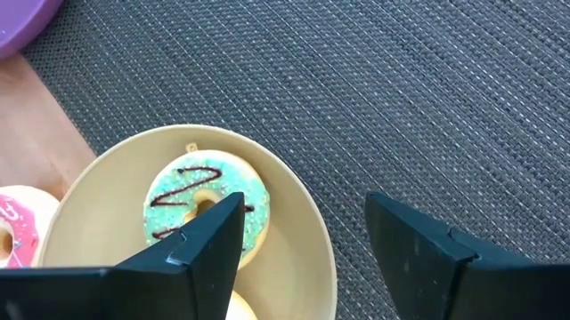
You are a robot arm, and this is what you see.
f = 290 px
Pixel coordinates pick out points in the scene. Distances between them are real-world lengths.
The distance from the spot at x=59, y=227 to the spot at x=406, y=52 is 27.5 cm.
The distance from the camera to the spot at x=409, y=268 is 7.9 cm.
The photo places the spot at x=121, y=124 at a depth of 23.1 cm.
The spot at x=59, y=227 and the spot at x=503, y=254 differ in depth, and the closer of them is the spot at x=503, y=254.
